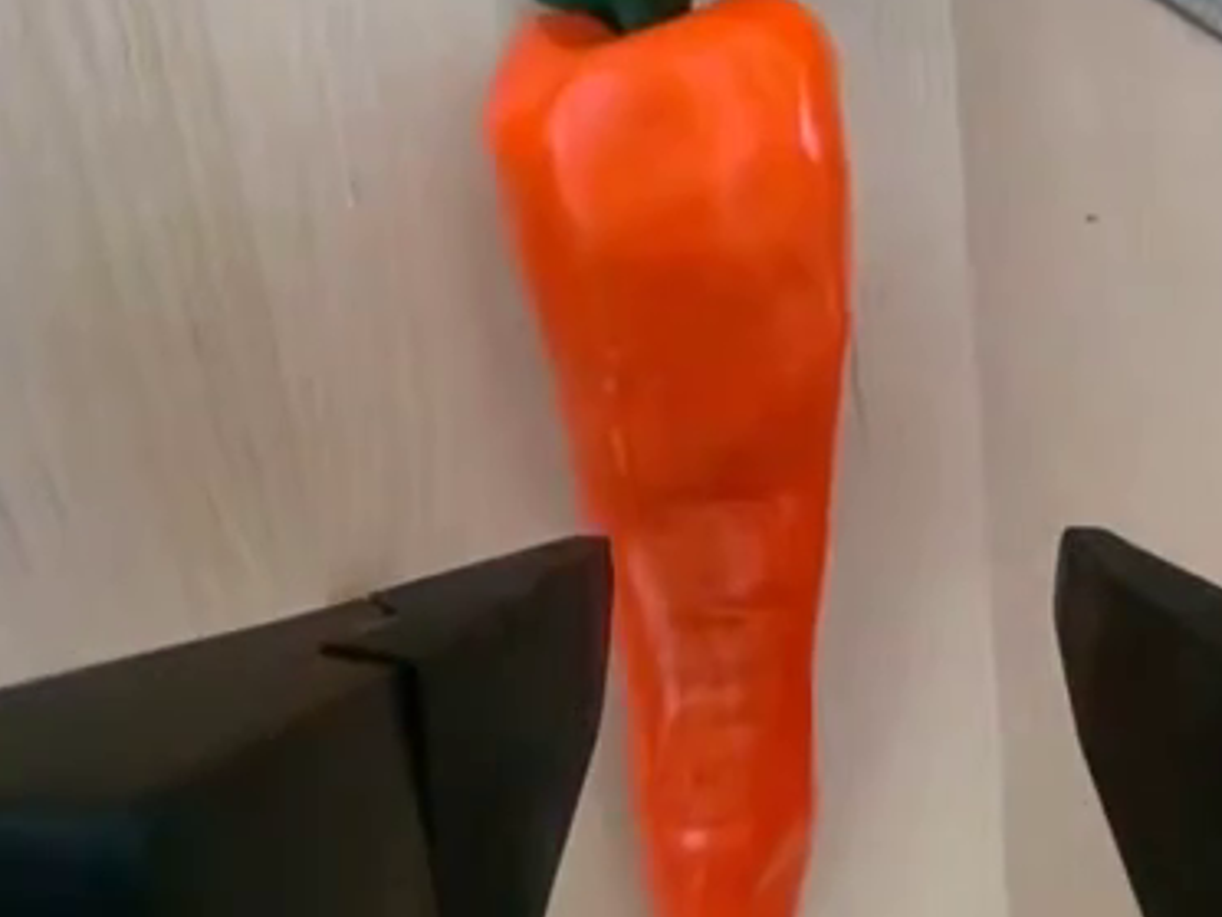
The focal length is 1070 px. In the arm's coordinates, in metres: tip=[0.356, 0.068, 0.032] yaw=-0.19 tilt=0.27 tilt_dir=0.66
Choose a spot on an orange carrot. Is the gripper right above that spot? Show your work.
Orange carrot: pixel (681, 402)
Going straight down, the gripper lands at: (769, 564)
Offset right in the image: about -0.011 m
Offset up in the image: about 0.019 m
Image right, in the arm's axes = (cos(yaw), sin(yaw)) = (cos(-0.19), sin(-0.19)) = (0.982, -0.189)
Image up, in the arm's axes = (-sin(yaw), cos(yaw)) = (0.189, 0.982)
Move = offset right * image right + offset up * image up = -0.011 * (0.982, -0.189) + 0.019 * (0.189, 0.982) = (-0.007, 0.021) m
Target = tip + move = (0.356, 0.068) + (-0.007, 0.021) = (0.349, 0.089) m
Distance to move = sqrt((-0.007)^2 + 0.021^2) = 0.022 m
Lined up (within 0.02 m)? 0.022 >= 0.02, so no
